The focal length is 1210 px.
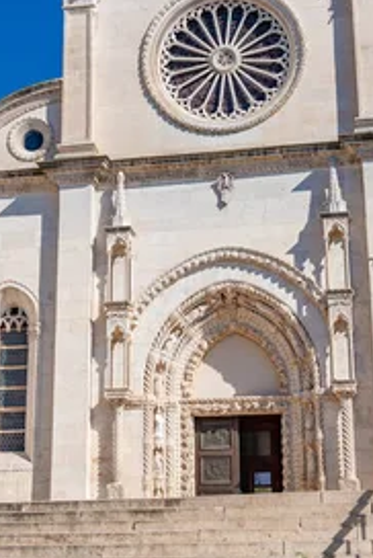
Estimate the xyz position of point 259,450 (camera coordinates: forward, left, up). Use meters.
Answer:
(24.47, -1.44, -3.38)

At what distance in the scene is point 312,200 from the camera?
24.3 meters

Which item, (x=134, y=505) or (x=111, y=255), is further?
(x=111, y=255)

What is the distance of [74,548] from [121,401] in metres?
8.10

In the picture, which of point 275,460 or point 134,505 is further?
point 275,460

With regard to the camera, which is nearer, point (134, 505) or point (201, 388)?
point (134, 505)

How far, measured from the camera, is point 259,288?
24131 millimetres

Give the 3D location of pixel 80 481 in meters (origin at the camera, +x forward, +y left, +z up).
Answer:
(23.48, 2.02, -3.84)

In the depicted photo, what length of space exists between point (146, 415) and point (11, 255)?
180 inches

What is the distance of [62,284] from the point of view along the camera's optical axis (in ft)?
81.0

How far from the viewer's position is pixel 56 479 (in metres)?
23.6

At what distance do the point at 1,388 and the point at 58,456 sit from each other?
2.33 m

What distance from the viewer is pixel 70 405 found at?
78.7 feet

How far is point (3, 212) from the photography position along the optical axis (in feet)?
84.9

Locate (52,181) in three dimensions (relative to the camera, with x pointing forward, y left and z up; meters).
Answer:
(25.45, 2.83, 2.05)

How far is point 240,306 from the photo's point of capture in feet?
80.4

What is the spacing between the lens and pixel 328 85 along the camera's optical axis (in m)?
25.1

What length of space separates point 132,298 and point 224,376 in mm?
2456

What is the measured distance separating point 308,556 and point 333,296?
9.00 m

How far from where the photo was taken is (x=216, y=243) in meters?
24.6

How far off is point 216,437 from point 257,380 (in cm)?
141
